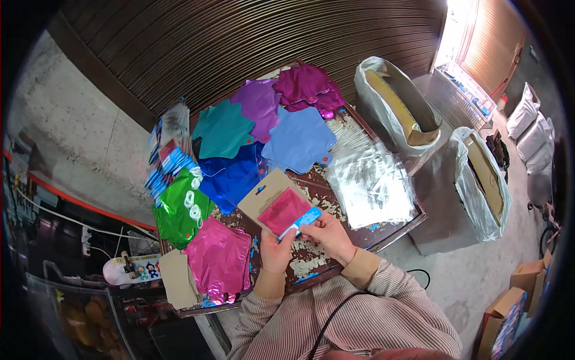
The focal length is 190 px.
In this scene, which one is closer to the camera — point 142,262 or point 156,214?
point 156,214

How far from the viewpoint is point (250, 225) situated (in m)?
0.525

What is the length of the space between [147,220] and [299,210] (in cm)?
97.5

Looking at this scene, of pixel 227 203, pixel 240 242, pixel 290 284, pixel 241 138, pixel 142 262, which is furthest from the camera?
pixel 142 262

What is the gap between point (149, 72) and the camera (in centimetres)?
52.8

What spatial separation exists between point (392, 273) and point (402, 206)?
19.7cm

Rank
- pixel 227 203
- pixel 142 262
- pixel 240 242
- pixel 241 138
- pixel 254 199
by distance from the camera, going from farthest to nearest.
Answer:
pixel 142 262, pixel 241 138, pixel 227 203, pixel 240 242, pixel 254 199

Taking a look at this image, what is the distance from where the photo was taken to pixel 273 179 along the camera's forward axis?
0.360m

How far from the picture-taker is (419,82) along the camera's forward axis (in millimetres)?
1370

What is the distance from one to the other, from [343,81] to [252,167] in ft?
3.038

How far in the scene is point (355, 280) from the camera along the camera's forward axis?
36.4 centimetres

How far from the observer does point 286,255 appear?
0.371 meters

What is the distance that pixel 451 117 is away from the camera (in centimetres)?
104.6

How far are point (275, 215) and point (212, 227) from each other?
0.273 metres

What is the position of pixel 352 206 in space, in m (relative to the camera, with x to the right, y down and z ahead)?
(0.183, 0.071, 0.466)

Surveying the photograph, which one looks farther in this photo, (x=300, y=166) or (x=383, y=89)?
(x=383, y=89)

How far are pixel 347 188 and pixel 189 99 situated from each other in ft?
2.701

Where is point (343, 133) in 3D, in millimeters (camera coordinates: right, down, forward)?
(189, -147, 554)

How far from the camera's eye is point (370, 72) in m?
0.737

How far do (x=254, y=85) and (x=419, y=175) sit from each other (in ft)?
2.821

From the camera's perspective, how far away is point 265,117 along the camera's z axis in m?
0.641

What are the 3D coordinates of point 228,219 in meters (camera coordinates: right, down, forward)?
(-0.168, 0.122, 0.544)

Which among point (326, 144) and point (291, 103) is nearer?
point (326, 144)
